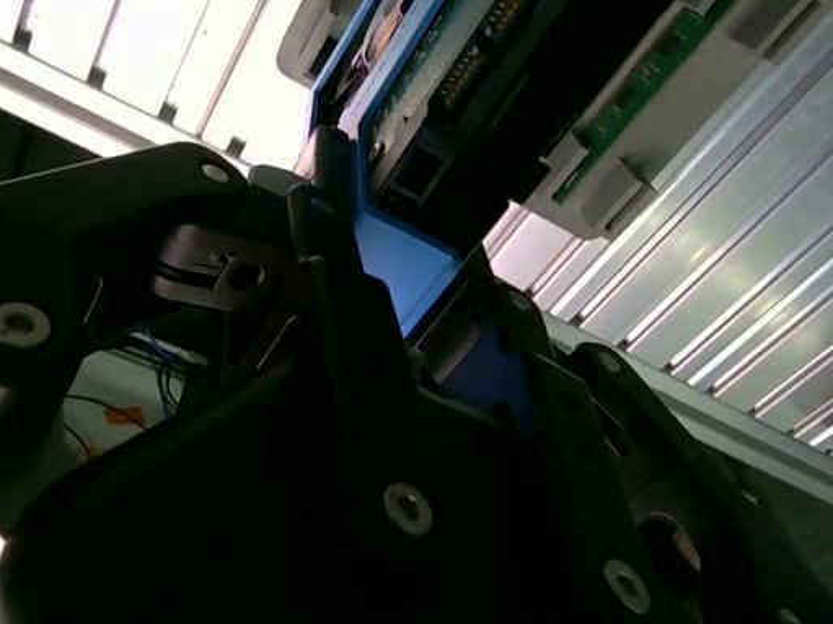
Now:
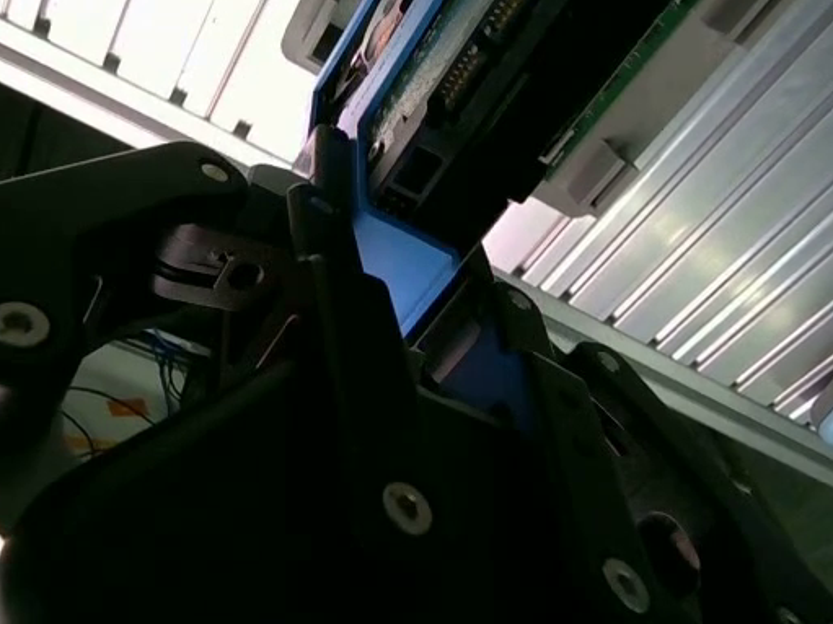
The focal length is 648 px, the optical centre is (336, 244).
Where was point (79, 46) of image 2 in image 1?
[61, 60]
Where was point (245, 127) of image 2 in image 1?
[238, 145]
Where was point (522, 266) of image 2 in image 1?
[532, 288]
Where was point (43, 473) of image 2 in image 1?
on the gripper
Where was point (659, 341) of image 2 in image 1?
[674, 366]
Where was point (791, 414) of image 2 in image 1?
[811, 441]
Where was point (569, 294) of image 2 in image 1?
[580, 317]
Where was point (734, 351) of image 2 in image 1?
[754, 376]
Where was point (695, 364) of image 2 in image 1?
[711, 389]
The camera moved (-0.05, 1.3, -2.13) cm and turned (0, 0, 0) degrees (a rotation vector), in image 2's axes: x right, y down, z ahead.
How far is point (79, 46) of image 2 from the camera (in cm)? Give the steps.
Same point in image 1: (61, 60)
Lens distortion: small
With the camera's turn undone = (61, 60) rotated by (0, 0, 0) degrees = (61, 60)
Disparity in x = 61 - 79 = -18 px
Pixels from centre = 61 - 336 = -275 px
Depth = (focal length * move right - pixels from centre * move ahead) / disparity = (648 * (-0.05) - (-275) * (-2.13)) / (-18) = (-32.4 - 585.75) / (-18) = -618.15 / (-18) = 34.3 cm
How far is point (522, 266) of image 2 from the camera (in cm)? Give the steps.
Same point in image 1: (532, 288)
Lens distortion: small
With the camera's turn undone = (532, 288) rotated by (0, 0, 0) degrees = (532, 288)
Disparity in y = 288 - 266 = 22 px
Pixels from centre = 288 - 244 = 44 px
Depth = (focal length * move down - pixels from centre * move ahead) / disparity = (648 * 1.3 - 44 * (-2.13)) / 22 = (842.4 - (-93.72)) / 22 = 936.12 / 22 = 42.6 cm
